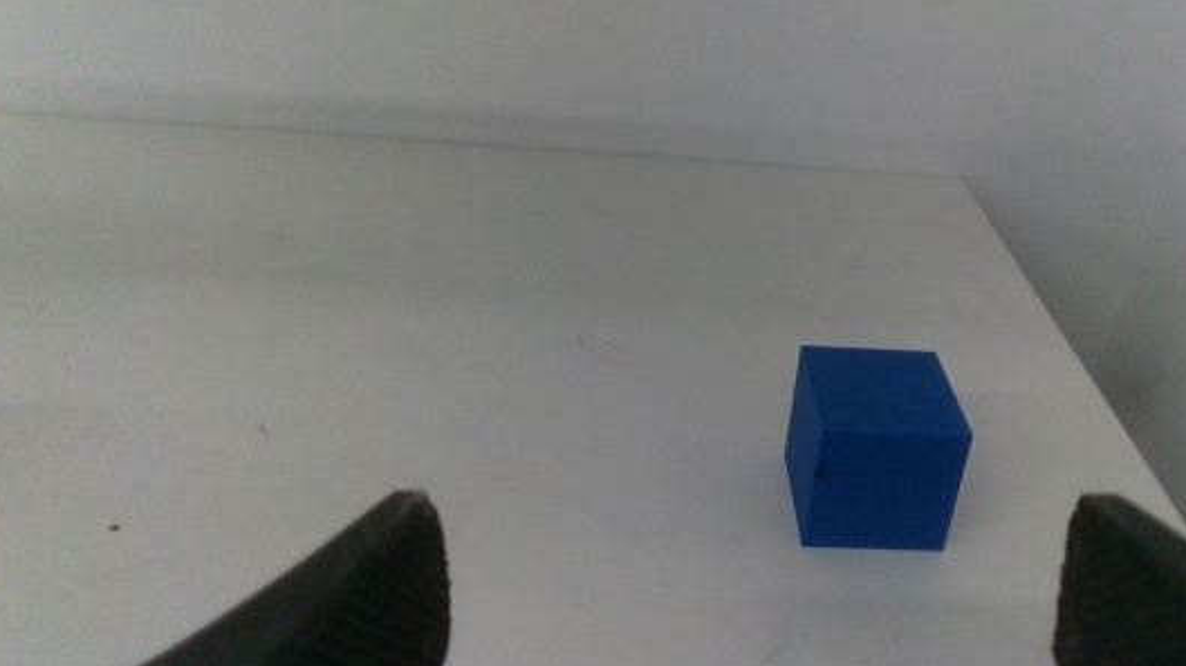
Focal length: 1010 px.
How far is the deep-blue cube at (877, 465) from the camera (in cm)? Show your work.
Actual span: about 6.8 cm
Endpoints: (874, 548), (882, 350)
Span in the image = sqrt((882 - 874)^2 + (548 - 350)^2) = 198 px
Depth = focal length * actual span / span in the image = 1010 * 6.8 / 198 = 34.7 cm
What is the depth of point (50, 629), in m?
0.288
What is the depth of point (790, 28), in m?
0.601
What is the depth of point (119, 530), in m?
0.326
